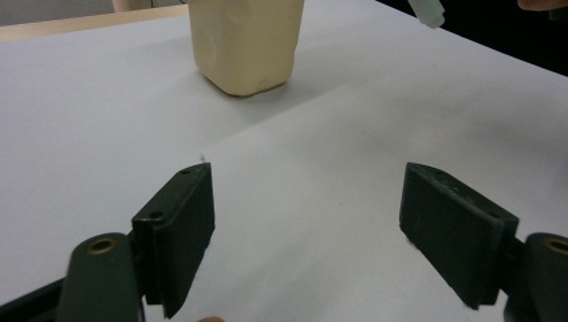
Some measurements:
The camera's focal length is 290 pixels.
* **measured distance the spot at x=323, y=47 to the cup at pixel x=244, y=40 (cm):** 19.4
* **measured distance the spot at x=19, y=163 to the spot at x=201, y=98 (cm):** 14.5
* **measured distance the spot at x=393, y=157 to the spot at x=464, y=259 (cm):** 19.0
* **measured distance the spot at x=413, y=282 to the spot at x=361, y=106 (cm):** 18.6
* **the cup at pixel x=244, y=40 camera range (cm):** 23.7
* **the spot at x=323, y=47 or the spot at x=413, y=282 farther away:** spot at x=323, y=47
